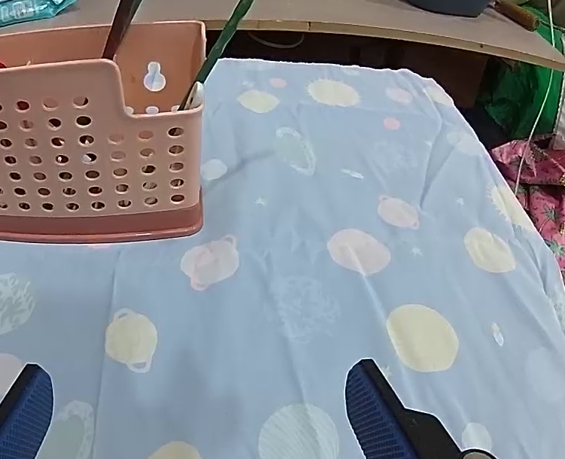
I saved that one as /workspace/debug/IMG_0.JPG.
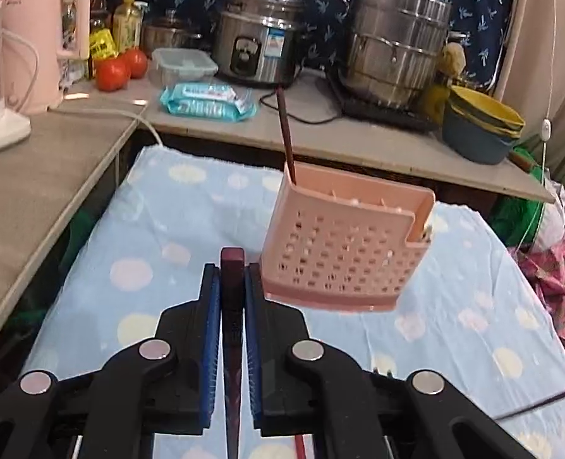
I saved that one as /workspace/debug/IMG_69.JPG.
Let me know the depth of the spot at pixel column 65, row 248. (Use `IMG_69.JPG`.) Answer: The z-distance from the camera to the spot at pixel column 65, row 248 is 18.0 in.
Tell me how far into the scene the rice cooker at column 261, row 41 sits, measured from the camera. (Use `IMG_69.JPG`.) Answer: The distance from the camera to the rice cooker at column 261, row 41 is 35.6 in.
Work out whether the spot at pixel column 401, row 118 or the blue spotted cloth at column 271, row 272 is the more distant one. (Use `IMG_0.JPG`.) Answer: Comparing the blue spotted cloth at column 271, row 272 and the spot at pixel column 401, row 118, the more distant object is the spot at pixel column 401, row 118.
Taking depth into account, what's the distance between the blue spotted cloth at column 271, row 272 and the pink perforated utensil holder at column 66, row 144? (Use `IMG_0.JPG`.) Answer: The vector from the blue spotted cloth at column 271, row 272 to the pink perforated utensil holder at column 66, row 144 has a length of 6.5 in.
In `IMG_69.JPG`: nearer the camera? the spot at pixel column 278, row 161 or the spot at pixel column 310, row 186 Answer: Comparing how far the spot at pixel column 278, row 161 and the spot at pixel column 310, row 186 are from the camera, the nearer is the spot at pixel column 310, row 186.
